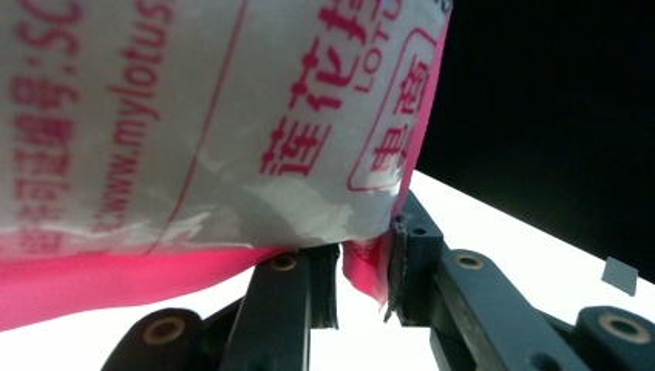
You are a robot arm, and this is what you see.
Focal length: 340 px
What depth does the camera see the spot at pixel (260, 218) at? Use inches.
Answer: 2.4 in
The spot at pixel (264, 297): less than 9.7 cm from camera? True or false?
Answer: True
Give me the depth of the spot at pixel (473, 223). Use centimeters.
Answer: 27.0 cm
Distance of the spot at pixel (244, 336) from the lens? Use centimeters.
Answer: 5.4 cm
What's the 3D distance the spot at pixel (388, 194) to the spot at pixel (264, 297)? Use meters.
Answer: 0.033 m
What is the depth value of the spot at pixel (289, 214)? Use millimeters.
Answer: 62 mm
